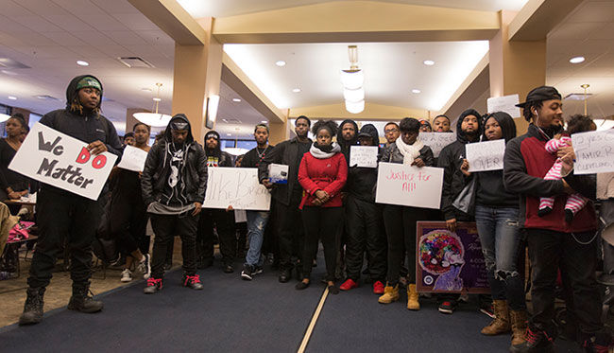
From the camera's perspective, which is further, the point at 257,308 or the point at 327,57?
the point at 327,57

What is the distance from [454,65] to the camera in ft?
24.0

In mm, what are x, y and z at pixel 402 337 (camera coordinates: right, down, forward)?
(608, 1018, 2225)

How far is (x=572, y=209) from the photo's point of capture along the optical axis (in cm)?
177

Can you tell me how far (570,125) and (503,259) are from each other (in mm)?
939

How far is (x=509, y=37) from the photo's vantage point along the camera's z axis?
16.7 feet

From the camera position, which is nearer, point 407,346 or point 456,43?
point 407,346

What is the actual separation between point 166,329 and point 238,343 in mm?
518

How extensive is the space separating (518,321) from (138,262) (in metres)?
3.72

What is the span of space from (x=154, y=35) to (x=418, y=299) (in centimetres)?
596

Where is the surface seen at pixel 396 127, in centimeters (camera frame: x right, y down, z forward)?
(97, -54, 383)

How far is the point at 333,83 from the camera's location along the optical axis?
29.3 feet

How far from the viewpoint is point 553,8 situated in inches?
166

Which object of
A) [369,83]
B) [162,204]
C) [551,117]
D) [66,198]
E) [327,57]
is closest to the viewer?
[551,117]

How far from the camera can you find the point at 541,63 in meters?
5.03

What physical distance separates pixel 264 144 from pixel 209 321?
2.38 metres

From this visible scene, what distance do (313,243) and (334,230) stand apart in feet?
0.83

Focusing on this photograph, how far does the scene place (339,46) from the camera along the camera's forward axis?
266 inches

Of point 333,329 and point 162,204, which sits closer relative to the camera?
point 333,329

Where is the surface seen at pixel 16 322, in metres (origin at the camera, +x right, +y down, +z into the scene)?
(-1.84, 0.92, 2.22)

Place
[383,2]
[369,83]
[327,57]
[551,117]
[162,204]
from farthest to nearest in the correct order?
1. [369,83]
2. [327,57]
3. [383,2]
4. [162,204]
5. [551,117]

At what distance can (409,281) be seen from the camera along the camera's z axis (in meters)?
2.96

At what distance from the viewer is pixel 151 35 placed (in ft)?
20.2
